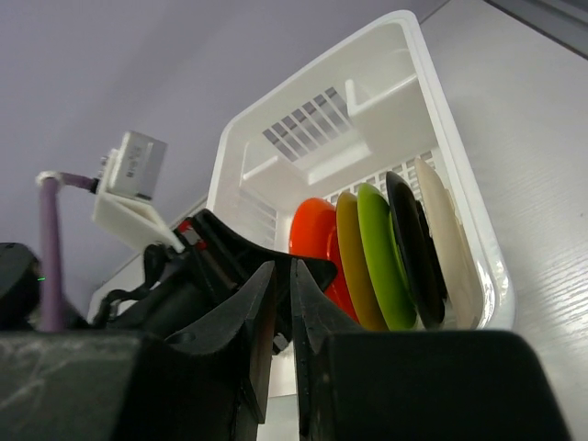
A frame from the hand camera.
1. What's the camera's distance to the point at (x=441, y=61)?
[A] 53.9 cm
[B] 28.8 cm
A
2. Please tell me the depth of the point at (x=493, y=166) as seen from the camera.
[A] 39.9 cm
[B] 60.2 cm
[C] 26.5 cm
A
3. Depth estimate for the point at (x=307, y=168), please.
[A] 17.1 cm
[B] 9.4 cm
[C] 56.6 cm
[D] 31.1 cm
C
4. For the point at (x=326, y=40) and the point at (x=69, y=212), which is farther from the camera?
[A] the point at (x=326, y=40)
[B] the point at (x=69, y=212)
B
5. Report the point-to-point distance between the point at (x=69, y=212) and the point at (x=326, y=40).
[A] 36.3 cm
[B] 68.2 cm
B
6. How far is the point at (x=493, y=166) away from the point at (x=307, y=168)?
[A] 26.3 cm
[B] 12.8 cm
[C] 6.2 cm
A
7. Find the depth of the point at (x=109, y=135).
[A] 71.7 cm
[B] 42.5 cm
[C] 120.8 cm
A
